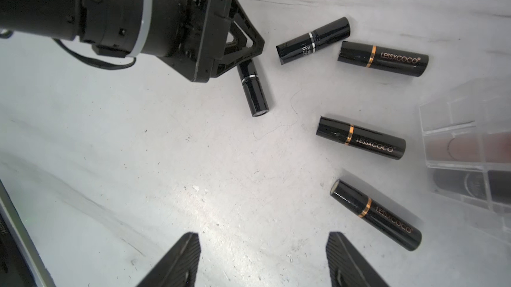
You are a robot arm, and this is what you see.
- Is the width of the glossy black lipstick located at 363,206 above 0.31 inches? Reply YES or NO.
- YES
